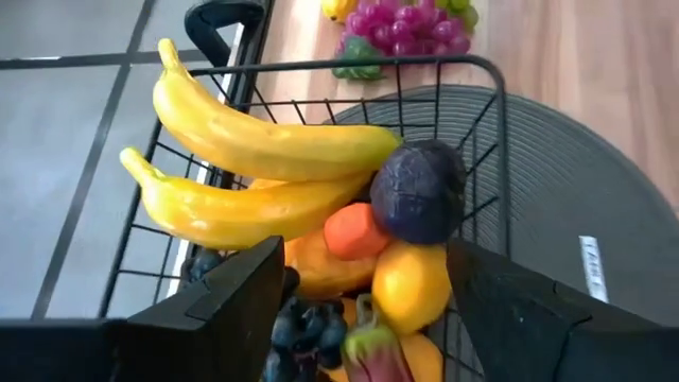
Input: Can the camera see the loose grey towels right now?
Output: no
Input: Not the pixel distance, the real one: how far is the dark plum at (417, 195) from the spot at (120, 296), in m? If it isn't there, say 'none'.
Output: 1.504 m
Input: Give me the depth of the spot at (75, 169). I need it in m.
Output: 1.584 m
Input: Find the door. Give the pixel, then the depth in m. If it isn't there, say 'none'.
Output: none
